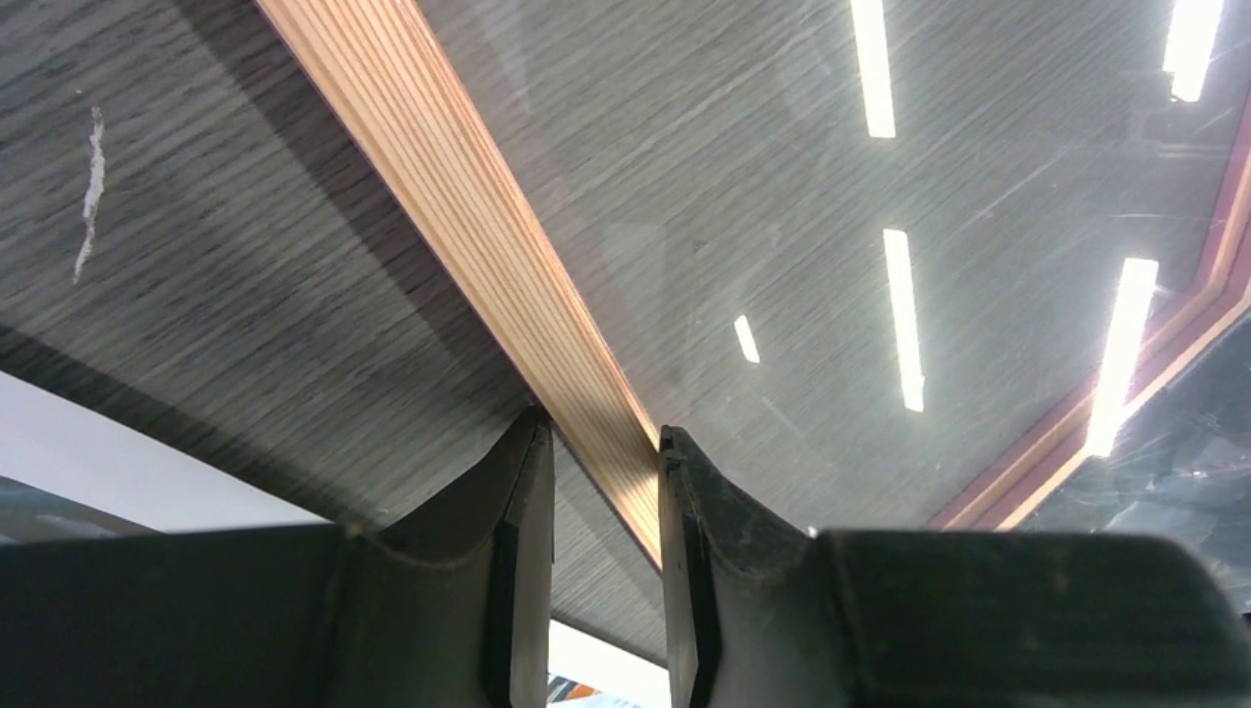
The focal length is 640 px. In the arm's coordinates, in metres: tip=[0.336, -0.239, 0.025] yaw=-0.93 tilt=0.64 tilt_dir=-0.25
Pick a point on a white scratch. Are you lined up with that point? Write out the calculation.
White scratch: pixel (98, 117)
Going straight down, the gripper lands at: (611, 434)
Offset right in the picture ≈ -0.077 m
Offset up in the picture ≈ 0.075 m
Picture right, in the arm's axes = (cos(yaw), sin(yaw)) = (cos(-0.93), sin(-0.93)) = (0.598, -0.802)
Picture up, in the arm's axes = (-sin(yaw), cos(yaw)) = (0.802, 0.598)
Move = offset right × picture right + offset up × picture up = -0.077 × (0.598, -0.802) + 0.075 × (0.802, 0.598) = (0.014, 0.107) m
New position = tip + move = (0.336, -0.239) + (0.014, 0.107) = (0.350, -0.132) m
Distance to move = √(0.014² + 0.107²) = 0.108 m
Lined up (within 0.02 m)? 0.108 ≥ 0.02, so no
